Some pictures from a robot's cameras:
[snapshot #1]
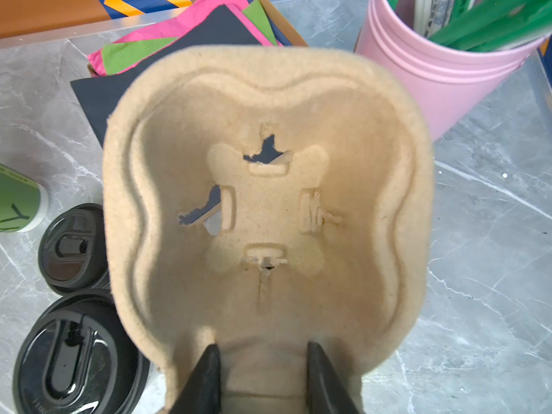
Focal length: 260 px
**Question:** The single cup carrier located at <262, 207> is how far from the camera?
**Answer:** 12.7 cm

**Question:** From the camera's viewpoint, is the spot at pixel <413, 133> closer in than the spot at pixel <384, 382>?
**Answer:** yep

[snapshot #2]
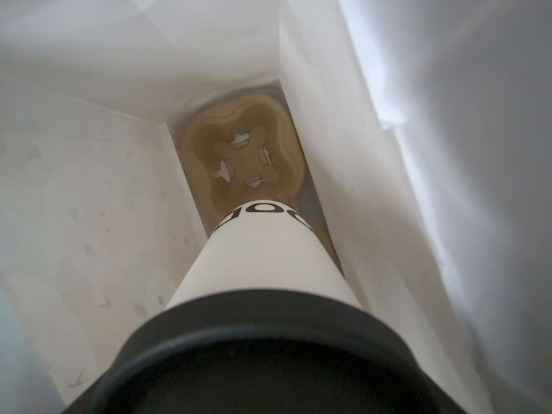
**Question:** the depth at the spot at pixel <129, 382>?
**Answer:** 5.5 cm

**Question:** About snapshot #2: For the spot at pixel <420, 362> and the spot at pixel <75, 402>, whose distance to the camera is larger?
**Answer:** the spot at pixel <420, 362>

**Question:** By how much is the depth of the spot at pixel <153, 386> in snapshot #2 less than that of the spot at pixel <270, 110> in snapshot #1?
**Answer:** 3.4 cm

